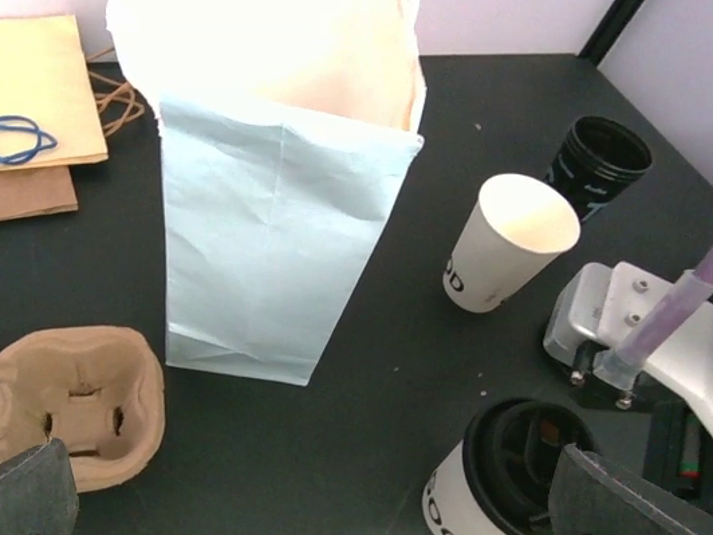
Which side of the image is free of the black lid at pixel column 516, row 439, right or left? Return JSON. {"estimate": "left"}
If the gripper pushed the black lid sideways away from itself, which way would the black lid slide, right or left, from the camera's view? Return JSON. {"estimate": "right"}
